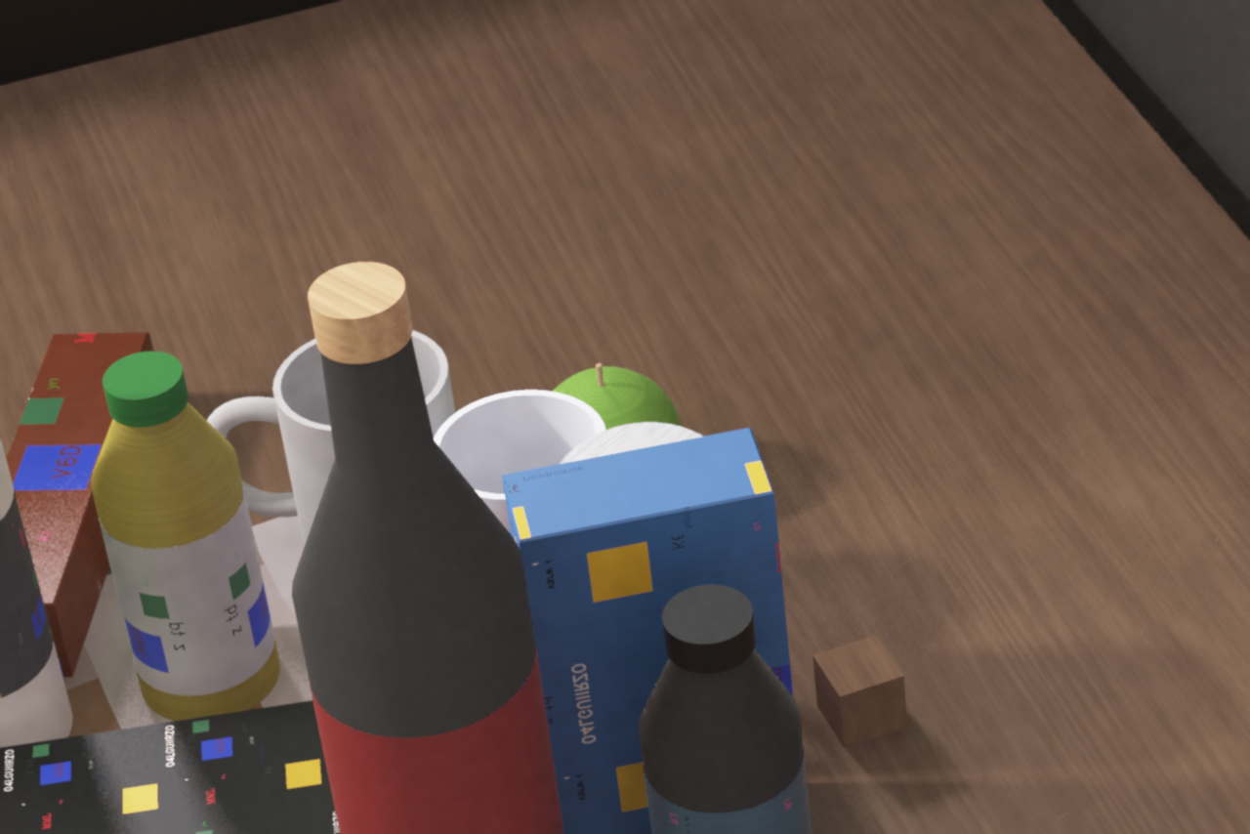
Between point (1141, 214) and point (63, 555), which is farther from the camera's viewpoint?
point (1141, 214)

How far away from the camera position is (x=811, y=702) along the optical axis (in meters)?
1.36

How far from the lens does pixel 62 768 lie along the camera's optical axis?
1323 mm

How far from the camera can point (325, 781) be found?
130.3cm

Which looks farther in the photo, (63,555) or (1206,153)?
(1206,153)

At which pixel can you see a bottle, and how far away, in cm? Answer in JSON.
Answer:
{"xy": [181, 547], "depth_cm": 132.8}

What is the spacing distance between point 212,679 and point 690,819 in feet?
0.86

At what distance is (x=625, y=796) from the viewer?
49.63 inches

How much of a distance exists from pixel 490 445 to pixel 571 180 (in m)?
0.30

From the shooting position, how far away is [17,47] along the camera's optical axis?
1775mm

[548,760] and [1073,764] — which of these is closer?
[548,760]

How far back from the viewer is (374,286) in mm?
1079

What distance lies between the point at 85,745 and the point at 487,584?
271mm

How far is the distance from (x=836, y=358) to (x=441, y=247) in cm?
20.9

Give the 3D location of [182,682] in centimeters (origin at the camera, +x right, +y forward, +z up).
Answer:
(-17.2, 136.9, -10.3)

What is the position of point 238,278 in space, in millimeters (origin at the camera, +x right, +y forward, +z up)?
(-178, 1626, 64)

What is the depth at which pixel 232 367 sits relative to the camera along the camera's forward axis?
1.57 meters

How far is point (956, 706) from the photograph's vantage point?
134.8 cm
